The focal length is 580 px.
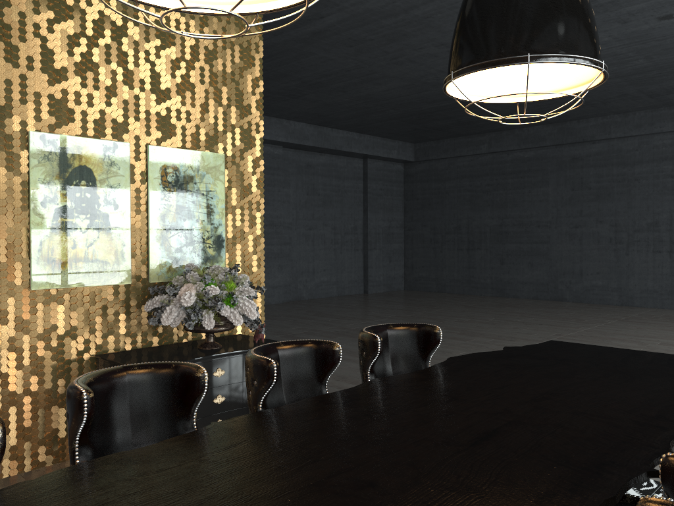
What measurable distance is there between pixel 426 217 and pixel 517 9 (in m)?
15.1

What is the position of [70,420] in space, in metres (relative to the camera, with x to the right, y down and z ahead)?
(-0.87, 0.56, 1.89)

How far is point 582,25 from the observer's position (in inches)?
81.3

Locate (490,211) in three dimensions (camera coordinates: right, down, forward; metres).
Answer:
(4.10, -0.96, 15.58)

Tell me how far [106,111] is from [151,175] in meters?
0.57

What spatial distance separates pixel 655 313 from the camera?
1201 centimetres

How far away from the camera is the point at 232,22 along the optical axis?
514 centimetres

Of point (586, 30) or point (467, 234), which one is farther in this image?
point (467, 234)

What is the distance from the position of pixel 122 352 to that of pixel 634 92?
420 inches

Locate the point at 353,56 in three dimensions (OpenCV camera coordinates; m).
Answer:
(0.25, -2.90, 8.87)

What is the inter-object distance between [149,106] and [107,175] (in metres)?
0.67

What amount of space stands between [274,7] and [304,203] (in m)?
13.4

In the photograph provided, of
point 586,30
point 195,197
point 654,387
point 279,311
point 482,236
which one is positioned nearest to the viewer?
point 586,30

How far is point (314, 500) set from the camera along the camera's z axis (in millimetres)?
1446

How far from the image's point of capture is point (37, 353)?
4001 mm

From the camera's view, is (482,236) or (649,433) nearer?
(649,433)

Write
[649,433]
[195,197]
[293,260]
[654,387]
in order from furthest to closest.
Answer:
[293,260] > [195,197] > [654,387] > [649,433]

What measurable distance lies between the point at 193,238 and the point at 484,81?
2.99 meters

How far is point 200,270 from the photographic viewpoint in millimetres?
4504

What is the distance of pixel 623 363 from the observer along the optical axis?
3.00 meters

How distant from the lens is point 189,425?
222cm

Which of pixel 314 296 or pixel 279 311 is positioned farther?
pixel 314 296

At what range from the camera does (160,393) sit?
2.20m
